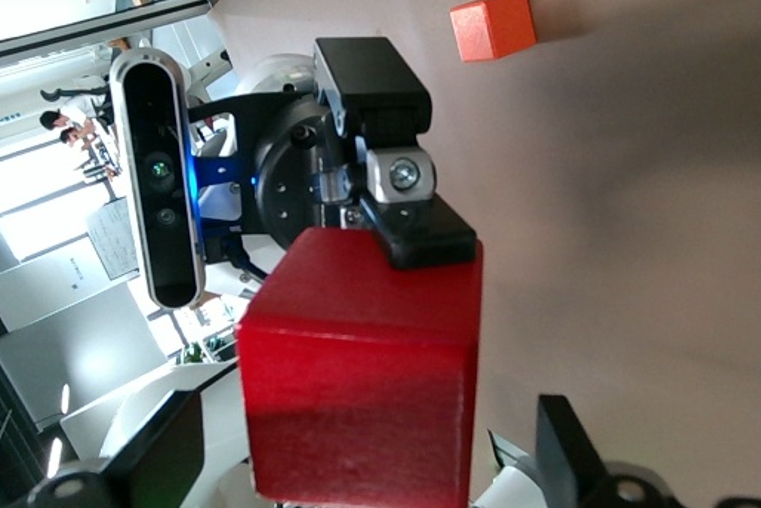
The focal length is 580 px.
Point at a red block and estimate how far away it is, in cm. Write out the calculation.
Position in the image: (359, 348)
Edge pixels: (240, 363), (475, 380)
Span in pixels = √((475 - 240)² + (380 - 363)²) = 236 px
True span ≈ 6.9 cm
Depth = focal length × true span / span in pixels = 580 × 6.9 / 236 = 17.0 cm
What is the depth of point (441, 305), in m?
0.17
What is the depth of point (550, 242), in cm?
59.6
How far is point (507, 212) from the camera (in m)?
0.64
